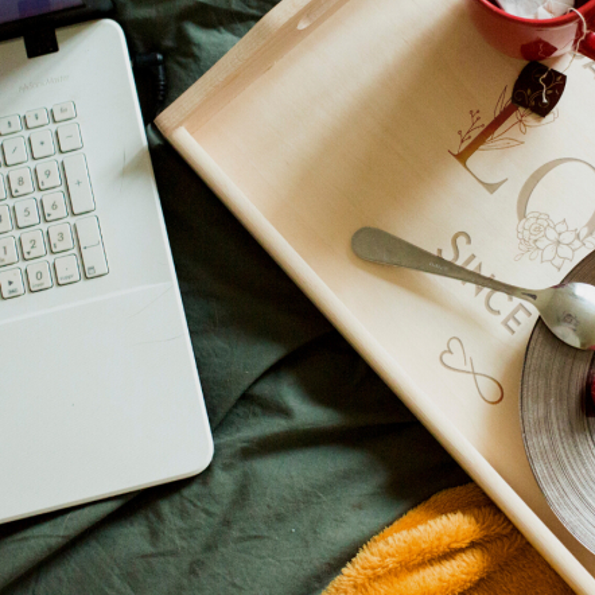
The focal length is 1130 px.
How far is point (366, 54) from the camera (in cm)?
65.7
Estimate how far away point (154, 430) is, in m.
0.633
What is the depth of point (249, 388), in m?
0.669
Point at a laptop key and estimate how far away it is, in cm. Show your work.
Position in the image: (92, 247)
Endpoints: (85, 218), (97, 276)
Size in pixels = √((97 - 85)² + (276 - 218)²) = 59 px
Actual size ≈ 3.3 cm
Depth = focal length × actual size / size in pixels = 1130 × 3.3 / 59 = 63.2 cm
